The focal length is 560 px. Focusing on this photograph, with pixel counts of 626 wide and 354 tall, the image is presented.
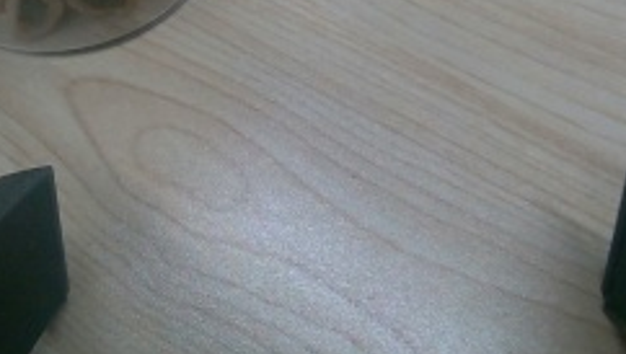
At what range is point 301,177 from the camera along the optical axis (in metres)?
0.11

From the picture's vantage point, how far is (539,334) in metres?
0.10

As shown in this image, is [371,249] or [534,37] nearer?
[371,249]

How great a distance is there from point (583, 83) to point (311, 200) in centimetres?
6.2

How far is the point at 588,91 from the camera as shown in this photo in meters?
0.12

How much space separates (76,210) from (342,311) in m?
0.05

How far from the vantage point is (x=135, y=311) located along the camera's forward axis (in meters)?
0.09

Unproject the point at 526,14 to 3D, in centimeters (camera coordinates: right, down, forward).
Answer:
(4.7, -3.6, 12.4)

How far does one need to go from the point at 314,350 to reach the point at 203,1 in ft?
0.25

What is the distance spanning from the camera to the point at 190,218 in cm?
10.2

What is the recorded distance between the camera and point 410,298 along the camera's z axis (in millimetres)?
97

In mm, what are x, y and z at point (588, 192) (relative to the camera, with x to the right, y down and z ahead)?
(51, 3, 107)

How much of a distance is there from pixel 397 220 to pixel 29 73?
0.08 meters

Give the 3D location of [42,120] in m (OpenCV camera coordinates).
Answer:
(-0.054, -0.011, 0.109)

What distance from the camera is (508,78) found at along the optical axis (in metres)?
0.12

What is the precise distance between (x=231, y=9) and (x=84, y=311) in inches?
2.72

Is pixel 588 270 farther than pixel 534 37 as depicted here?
No

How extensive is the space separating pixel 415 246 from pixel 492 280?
0.56 inches

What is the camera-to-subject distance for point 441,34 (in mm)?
121

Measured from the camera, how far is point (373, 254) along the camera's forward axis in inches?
3.95
